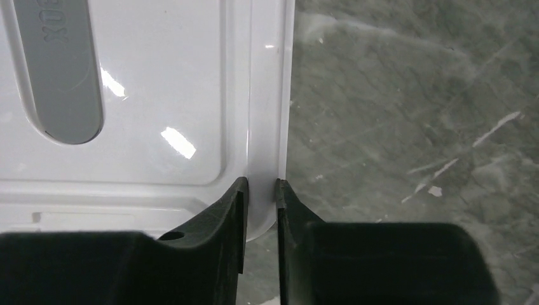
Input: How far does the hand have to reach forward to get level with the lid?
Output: 3.8 cm
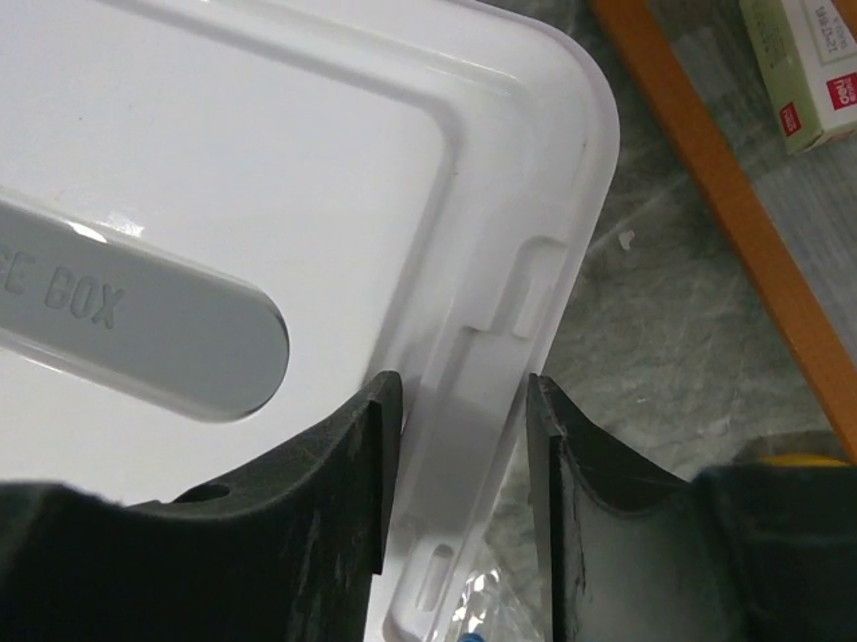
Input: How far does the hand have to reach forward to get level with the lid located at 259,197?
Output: 4.7 cm
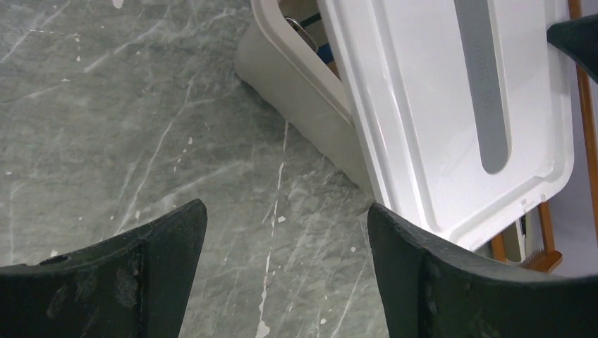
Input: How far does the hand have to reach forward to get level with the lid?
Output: 9.4 cm
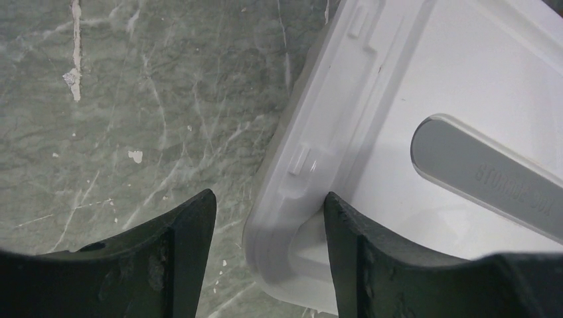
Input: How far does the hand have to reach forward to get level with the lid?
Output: 6.1 cm
